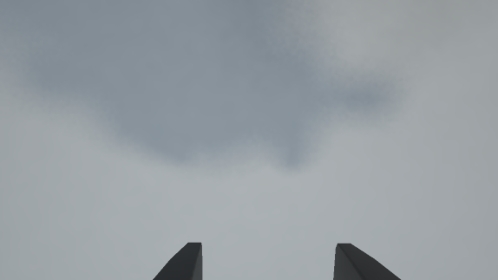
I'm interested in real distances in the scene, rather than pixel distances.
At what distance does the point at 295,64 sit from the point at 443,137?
0.075 meters

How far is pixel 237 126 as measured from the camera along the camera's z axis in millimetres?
173

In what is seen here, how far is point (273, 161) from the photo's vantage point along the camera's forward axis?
7.12 inches

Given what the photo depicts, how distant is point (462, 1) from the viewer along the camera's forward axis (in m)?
0.143

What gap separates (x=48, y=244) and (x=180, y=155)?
0.332 ft

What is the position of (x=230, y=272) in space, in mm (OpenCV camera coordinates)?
(-11, 76, 218)

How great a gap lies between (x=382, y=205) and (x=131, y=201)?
0.127 metres

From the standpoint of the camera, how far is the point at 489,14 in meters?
0.145

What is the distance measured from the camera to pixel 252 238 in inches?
8.07

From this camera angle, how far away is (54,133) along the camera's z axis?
17.9 cm

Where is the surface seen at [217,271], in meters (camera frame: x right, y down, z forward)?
(-0.018, 0.075, 0.218)

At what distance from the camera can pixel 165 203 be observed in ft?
0.643

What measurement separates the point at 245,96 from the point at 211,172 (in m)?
0.044

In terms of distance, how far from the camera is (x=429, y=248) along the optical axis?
0.202 meters

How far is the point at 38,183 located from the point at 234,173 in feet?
0.333

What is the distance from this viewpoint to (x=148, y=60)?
0.523 feet

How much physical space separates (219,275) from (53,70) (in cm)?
14.0

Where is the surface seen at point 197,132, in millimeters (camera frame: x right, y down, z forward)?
(-24, -3, 175)
